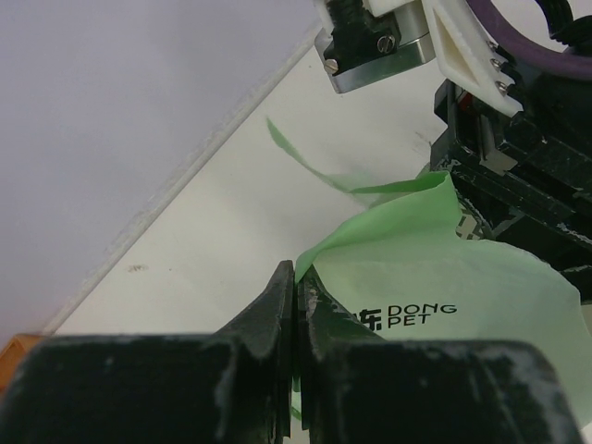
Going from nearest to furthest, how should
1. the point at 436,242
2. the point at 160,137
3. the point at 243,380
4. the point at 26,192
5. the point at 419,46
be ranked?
the point at 243,380 → the point at 419,46 → the point at 436,242 → the point at 26,192 → the point at 160,137

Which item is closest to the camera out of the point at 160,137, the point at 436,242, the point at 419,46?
the point at 419,46

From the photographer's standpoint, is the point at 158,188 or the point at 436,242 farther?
the point at 158,188

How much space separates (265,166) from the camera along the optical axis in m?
0.50

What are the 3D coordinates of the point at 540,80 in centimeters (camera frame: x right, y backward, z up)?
(8.0, -11.9, 4.7)

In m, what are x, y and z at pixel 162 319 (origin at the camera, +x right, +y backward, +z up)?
(-0.181, -0.467, -0.128)

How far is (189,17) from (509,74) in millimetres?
385

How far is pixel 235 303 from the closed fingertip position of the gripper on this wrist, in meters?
0.32

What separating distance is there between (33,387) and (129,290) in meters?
0.52

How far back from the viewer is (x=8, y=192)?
1.213ft

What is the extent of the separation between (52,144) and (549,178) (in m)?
0.43

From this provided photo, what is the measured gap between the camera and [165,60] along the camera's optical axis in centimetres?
40.9

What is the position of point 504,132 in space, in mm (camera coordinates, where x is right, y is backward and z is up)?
(61, -109, 27)

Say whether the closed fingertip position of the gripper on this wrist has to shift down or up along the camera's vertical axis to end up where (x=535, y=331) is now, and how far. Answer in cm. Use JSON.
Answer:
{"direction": "down", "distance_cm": 3.3}

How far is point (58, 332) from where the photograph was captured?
50.8cm

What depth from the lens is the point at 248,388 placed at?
4.0 cm

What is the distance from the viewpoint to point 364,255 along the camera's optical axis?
155 mm

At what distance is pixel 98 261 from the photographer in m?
0.50

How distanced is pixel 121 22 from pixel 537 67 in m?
0.38

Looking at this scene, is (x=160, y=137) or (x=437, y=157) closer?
(x=437, y=157)

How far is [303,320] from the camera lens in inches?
3.41

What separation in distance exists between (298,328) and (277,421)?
2.5 centimetres

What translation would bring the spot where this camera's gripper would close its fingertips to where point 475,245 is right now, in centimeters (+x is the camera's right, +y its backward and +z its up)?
(7.7, -0.5, 0.9)

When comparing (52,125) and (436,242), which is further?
(52,125)

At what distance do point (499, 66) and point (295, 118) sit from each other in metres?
0.41

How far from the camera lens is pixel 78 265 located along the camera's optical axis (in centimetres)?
48.2

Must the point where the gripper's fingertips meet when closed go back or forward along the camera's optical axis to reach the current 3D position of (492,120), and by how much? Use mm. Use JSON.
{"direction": "back", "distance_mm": 32}
